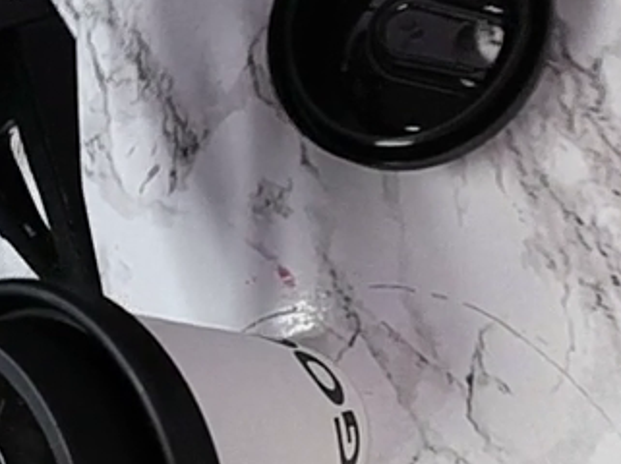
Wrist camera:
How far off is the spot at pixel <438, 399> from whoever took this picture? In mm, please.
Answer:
Close to 191 mm.
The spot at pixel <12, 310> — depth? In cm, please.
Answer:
About 11.5 cm from the camera.
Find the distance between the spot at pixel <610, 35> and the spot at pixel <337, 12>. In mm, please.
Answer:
Approximately 86 mm.
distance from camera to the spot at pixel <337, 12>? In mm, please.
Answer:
Its depth is about 206 mm.
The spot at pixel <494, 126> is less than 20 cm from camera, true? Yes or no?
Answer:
yes
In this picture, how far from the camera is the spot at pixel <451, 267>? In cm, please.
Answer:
It's 19.4 cm away.
